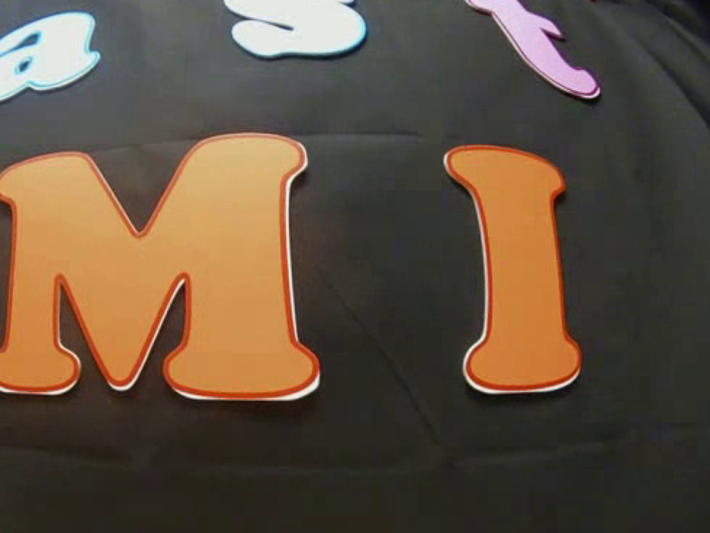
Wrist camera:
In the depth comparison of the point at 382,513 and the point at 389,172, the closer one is the point at 382,513.
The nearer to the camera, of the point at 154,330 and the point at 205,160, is the point at 154,330.
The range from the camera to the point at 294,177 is 45.5 centimeters.
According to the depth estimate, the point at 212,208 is 43.2 centimeters from the camera.
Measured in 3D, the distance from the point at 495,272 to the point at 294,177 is 22.3 centimeters.
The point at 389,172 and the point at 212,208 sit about 18.6 centimeters from each other.
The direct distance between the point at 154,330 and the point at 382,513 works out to 29.3 centimeters.
